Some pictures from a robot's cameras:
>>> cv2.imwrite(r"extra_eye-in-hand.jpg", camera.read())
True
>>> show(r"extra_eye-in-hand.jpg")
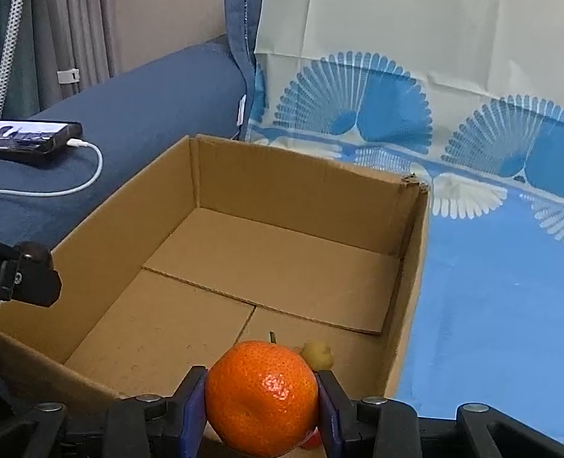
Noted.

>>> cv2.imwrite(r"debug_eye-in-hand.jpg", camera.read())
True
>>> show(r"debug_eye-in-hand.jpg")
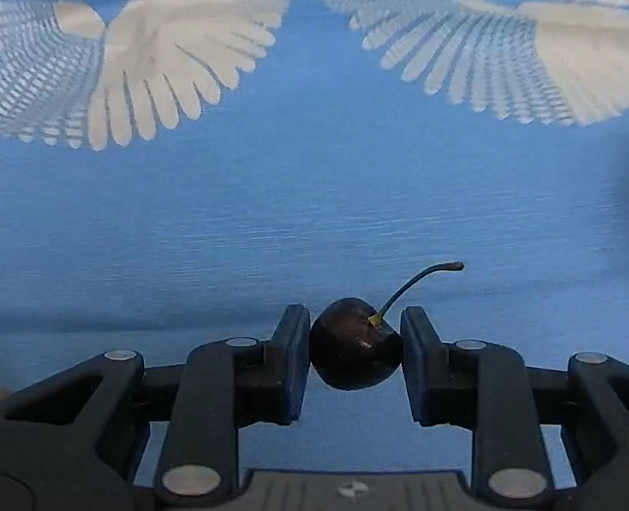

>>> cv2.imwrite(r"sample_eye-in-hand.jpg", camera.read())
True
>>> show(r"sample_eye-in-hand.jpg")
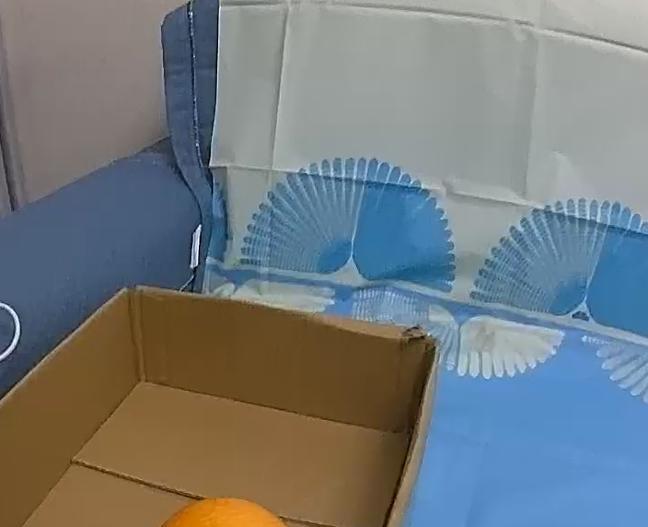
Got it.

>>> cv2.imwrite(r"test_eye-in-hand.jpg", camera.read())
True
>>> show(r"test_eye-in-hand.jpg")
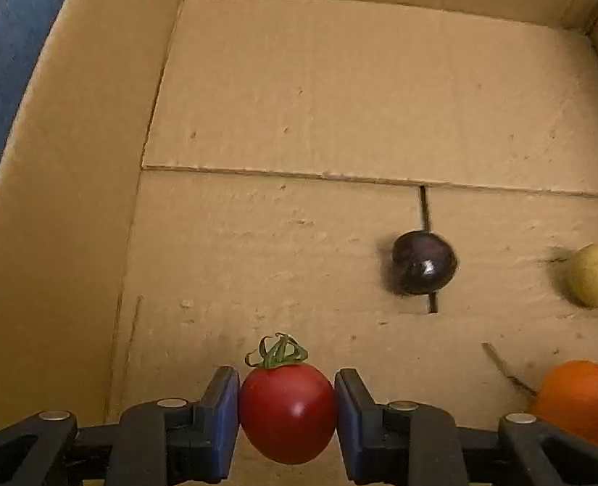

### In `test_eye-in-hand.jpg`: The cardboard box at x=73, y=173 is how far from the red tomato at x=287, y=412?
roughly 0.110 m

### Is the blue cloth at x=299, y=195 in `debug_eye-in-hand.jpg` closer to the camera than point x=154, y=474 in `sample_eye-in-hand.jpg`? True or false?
true

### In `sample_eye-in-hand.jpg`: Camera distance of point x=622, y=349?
roughly 0.780 m

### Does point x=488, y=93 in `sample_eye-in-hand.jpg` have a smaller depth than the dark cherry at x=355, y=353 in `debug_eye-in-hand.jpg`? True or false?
false

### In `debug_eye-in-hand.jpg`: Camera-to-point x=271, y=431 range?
roughly 0.229 m

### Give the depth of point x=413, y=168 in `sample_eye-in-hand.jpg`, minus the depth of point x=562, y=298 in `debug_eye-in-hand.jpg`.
0.573 m

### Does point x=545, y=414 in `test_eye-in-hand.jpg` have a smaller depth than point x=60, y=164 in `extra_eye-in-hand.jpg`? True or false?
true

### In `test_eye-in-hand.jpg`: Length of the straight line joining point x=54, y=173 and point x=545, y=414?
roughly 0.193 m

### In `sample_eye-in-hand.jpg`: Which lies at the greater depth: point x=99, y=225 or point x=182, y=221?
point x=182, y=221

